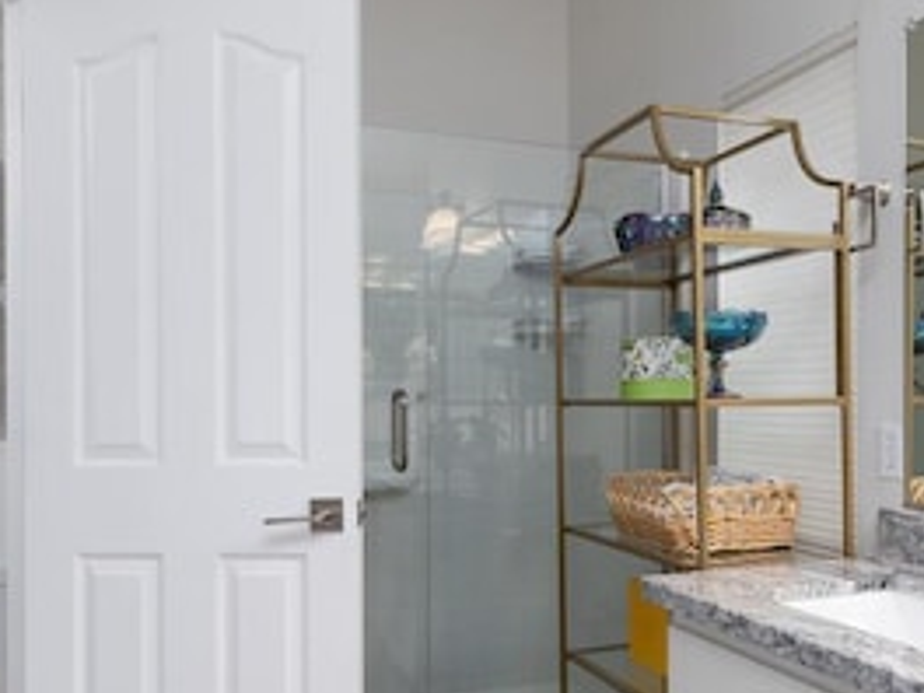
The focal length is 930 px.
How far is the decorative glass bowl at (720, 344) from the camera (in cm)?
212.3
